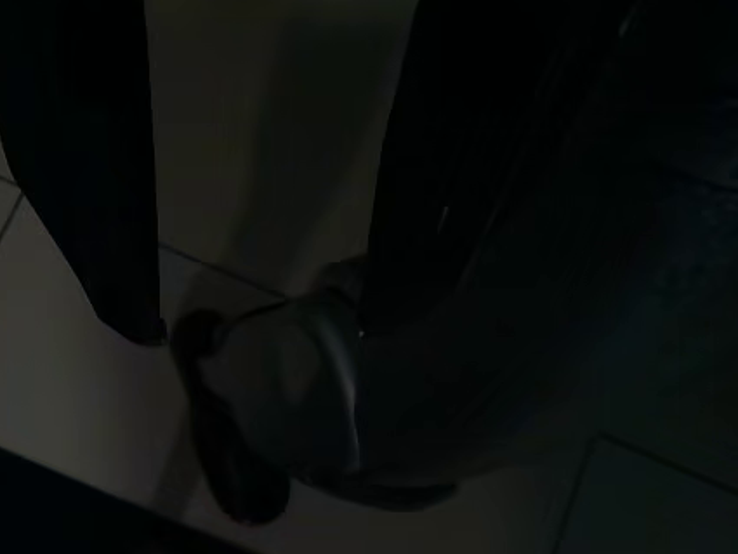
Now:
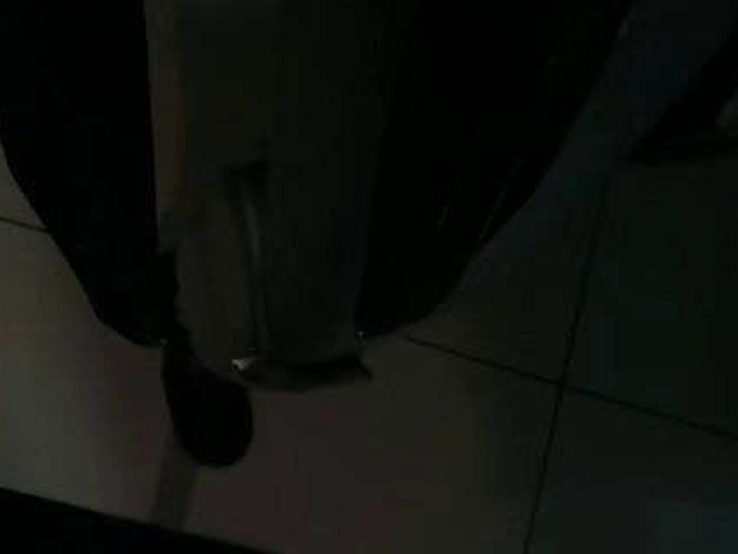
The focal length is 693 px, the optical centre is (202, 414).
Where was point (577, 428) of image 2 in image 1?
[607, 476]
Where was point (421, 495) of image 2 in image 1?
[432, 523]
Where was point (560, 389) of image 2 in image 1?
[590, 434]
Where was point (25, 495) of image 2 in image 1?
[28, 464]
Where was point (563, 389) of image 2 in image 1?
[594, 434]
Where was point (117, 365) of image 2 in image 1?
[138, 350]
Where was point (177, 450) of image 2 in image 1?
[186, 441]
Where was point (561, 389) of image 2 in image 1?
[592, 434]
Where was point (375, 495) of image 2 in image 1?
[384, 516]
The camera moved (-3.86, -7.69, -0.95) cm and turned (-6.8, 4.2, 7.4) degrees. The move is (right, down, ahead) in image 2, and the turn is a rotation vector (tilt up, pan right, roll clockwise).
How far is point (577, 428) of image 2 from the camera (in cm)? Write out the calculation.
Match in image 1: (607, 476)
Lens distortion: small
Corrected for the turn = (607, 476) rotated by (6.8, -4.2, -7.4) degrees = (541, 346)
Disparity in y = 346 − 428 = -82 px
Pixels from centre = 346 − 414 = -68 px
Depth = (focal length × move down − pixels from centre × move ahead) / disparity = (693 × (-7.69) − (-68) × (-0.95)) / (-82) = (-5329.17 − 64.6) / (-82) = -5393.77 / (-82) = 65.8 cm
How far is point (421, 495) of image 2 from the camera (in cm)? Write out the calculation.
Match in image 1: (432, 523)
Lens distortion: small
Corrected for the turn = (432, 523) rotated by (6.8, -4.2, -7.4) degrees = (382, 412)
Disparity in y = 412 − 495 = -83 px
Pixels from centre = 412 − 414 = -2 px
Depth = (focal length × move down − pixels from centre × move ahead) / disparity = (693 × (-7.69) − (-2) × (-0.95)) / (-83) = (-5329.17 − 1.9) / (-83) = -5331.07 / (-83) = 64.2 cm
